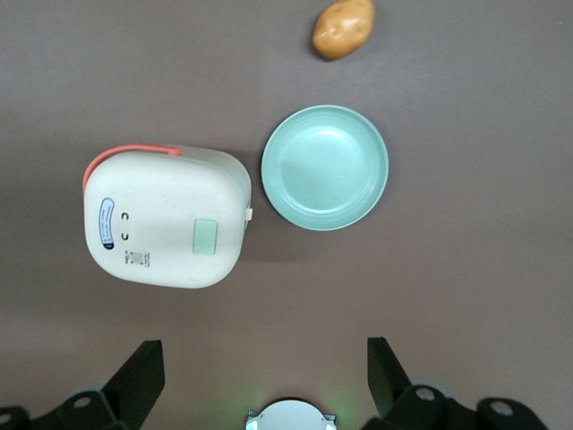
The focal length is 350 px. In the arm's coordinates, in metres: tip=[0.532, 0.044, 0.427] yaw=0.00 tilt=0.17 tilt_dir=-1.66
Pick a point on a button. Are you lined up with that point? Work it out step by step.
Button: pixel (206, 237)
Spot straight below the gripper: (289, 169)
Offset right in the picture ≈ -0.095 m
Offset up in the picture ≈ -0.047 m
Picture right, in the arm's axes = (cos(yaw), sin(yaw)) = (cos(0.00), sin(0.00)) = (1.000, 0.000)
Picture up, in the arm's axes = (-sin(yaw), cos(yaw)) = (0.000, 1.000)
Move = offset right · picture right + offset up · picture up = -0.095 · (1.000, 0.000) + (-0.047) · (0.000, 1.000) = (-0.095, -0.047) m
Target = tip + move = (0.532, 0.044) + (-0.095, -0.047) = (0.437, -0.003) m
Distance to move = √((-0.095)² + (-0.047)²) = 0.106 m
Lined up (within 0.02 m)? 0.106 ≥ 0.02, so no
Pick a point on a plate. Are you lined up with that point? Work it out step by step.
Plate: pixel (326, 166)
Spot straight below the gripper: (289, 169)
Offset right in the picture ≈ 0.061 m
Offset up in the picture ≈ 0.005 m
Picture right, in the arm's axes = (cos(yaw), sin(yaw)) = (cos(0.00), sin(0.00)) = (1.000, 0.000)
Picture up, in the arm's axes = (-sin(yaw), cos(yaw)) = (0.000, 1.000)
Move = offset right · picture right + offset up · picture up = 0.061 · (1.000, 0.000) + 0.005 · (0.000, 1.000) = (0.061, 0.005) m
Target = tip + move = (0.532, 0.044) + (0.061, 0.005) = (0.593, 0.049) m
Distance to move = √(0.061² + 0.005²) = 0.061 m
Lined up (within 0.02 m)? 0.061 ≥ 0.02, so no
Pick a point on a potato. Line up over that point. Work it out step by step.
Potato: pixel (342, 26)
Spot straight below the gripper: (289, 169)
Offset right in the picture ≈ 0.076 m
Offset up in the picture ≈ 0.201 m
Picture right, in the arm's axes = (cos(yaw), sin(yaw)) = (cos(0.00), sin(0.00)) = (1.000, 0.000)
Picture up, in the arm's axes = (-sin(yaw), cos(yaw)) = (0.000, 1.000)
Move = offset right · picture right + offset up · picture up = 0.076 · (1.000, 0.000) + 0.201 · (0.000, 1.000) = (0.076, 0.201) m
Target = tip + move = (0.532, 0.044) + (0.076, 0.201) = (0.608, 0.245) m
Distance to move = √(0.076² + 0.201²) = 0.215 m
Lined up before moving (within 0.02 m)? 0.215 ≥ 0.02, so no
